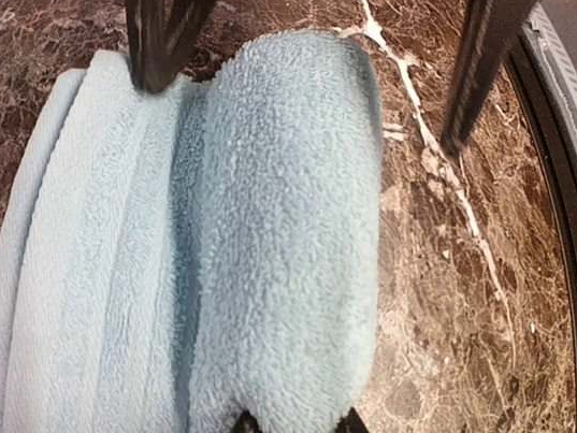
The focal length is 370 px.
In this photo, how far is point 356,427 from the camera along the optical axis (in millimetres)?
76

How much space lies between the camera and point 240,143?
95 mm

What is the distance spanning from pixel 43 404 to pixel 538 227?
0.796ft

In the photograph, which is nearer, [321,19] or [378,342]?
[378,342]

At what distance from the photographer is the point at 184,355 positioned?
10.4 centimetres

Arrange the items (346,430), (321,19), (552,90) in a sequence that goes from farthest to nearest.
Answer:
1. (552,90)
2. (321,19)
3. (346,430)

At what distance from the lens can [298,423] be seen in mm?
75

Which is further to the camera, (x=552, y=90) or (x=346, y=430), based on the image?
(x=552, y=90)

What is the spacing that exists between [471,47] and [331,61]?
1.49 inches

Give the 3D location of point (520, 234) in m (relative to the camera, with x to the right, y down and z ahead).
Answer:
(0.126, 0.009, 0.173)

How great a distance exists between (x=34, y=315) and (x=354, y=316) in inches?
3.47

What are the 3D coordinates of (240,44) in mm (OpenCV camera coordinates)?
(-23, -81, 160)

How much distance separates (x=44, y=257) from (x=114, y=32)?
0.112 metres

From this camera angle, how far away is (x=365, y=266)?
0.087m

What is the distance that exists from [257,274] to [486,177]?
0.150 metres

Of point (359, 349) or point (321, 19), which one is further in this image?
point (321, 19)

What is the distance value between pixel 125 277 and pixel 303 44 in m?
0.085

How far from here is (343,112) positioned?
0.302 feet

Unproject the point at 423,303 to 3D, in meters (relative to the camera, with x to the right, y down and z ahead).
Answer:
(0.057, 0.036, 0.145)

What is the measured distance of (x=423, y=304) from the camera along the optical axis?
14.5 cm

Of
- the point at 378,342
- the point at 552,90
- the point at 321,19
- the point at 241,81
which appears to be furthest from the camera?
the point at 552,90

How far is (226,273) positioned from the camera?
89mm

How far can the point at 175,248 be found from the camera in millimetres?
112
